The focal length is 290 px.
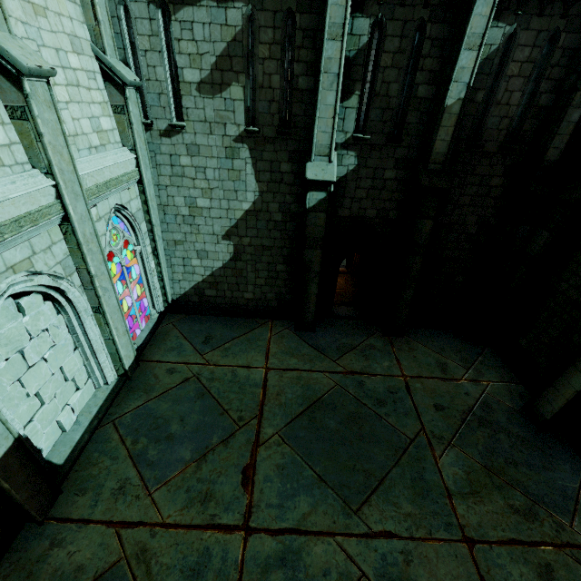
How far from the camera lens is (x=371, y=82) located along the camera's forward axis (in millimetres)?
7590

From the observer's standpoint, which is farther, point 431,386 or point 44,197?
point 431,386

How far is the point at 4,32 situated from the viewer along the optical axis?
450 cm

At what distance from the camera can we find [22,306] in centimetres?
553

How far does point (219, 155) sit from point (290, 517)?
9.17 m

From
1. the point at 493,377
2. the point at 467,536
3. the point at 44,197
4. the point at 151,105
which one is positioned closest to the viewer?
the point at 44,197

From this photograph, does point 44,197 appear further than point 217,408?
No

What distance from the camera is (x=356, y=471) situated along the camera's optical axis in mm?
6578

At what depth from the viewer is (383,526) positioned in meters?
5.74

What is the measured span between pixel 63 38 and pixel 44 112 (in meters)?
2.37

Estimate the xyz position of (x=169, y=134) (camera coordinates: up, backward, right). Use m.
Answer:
(4.45, -8.31, -3.47)

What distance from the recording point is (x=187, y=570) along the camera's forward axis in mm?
5047

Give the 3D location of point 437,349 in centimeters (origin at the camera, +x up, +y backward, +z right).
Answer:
(-204, -1014, 512)

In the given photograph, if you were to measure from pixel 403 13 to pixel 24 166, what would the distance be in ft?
28.5

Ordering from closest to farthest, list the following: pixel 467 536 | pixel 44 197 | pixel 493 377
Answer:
1. pixel 44 197
2. pixel 467 536
3. pixel 493 377

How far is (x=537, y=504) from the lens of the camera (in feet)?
20.5

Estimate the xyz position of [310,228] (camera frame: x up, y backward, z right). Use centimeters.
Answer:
(188, -879, 59)

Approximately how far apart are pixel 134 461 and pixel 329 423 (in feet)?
15.1

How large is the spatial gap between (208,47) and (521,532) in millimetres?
12835

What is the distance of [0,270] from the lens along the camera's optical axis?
4727 mm

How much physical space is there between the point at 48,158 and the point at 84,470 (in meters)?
6.33

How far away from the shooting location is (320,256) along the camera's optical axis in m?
9.19

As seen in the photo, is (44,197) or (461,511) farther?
(461,511)
